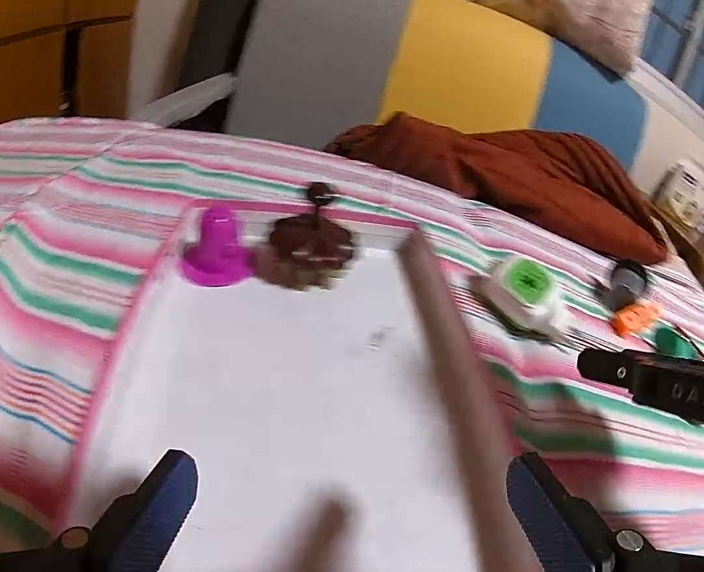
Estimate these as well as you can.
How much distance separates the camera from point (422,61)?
Approximately 877 millimetres
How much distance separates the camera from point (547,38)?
Approximately 853 millimetres
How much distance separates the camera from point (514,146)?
Approximately 692 millimetres
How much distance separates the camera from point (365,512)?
Approximately 157 millimetres
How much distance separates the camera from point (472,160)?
Approximately 530 millimetres
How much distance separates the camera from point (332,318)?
Approximately 257 millimetres
